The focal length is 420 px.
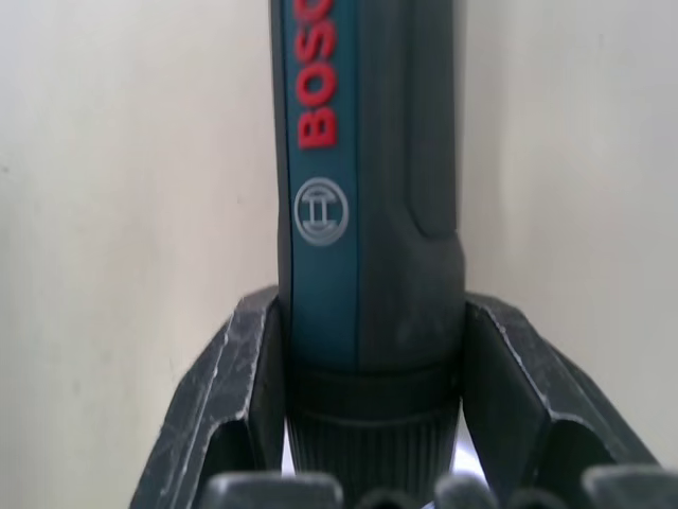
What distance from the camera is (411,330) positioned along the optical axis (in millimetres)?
70

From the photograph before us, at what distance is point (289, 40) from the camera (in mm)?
66

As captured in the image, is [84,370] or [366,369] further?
[84,370]

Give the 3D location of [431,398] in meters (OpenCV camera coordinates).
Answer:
(0.017, 0.026, 0.075)

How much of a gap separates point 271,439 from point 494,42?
86mm

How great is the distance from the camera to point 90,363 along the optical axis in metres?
0.136

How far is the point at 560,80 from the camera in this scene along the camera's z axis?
0.261 ft

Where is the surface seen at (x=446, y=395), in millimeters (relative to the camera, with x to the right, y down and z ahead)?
(20, 27, 78)

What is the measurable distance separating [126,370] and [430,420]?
10.0 cm

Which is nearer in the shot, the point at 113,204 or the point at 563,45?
the point at 563,45

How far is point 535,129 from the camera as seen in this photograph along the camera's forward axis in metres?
0.082

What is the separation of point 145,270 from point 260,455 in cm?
8.2

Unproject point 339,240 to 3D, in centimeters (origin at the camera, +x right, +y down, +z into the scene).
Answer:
(0.0, -0.2, 6.9)

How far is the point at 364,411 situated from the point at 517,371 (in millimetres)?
26

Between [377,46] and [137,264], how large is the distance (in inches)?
3.90

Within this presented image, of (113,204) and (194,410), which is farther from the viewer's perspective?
(113,204)

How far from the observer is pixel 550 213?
0.082 meters

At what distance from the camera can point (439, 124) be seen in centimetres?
6.9

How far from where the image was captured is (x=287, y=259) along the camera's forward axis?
0.075 m

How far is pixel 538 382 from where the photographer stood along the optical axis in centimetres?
6.2

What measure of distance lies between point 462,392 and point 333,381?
3.0cm
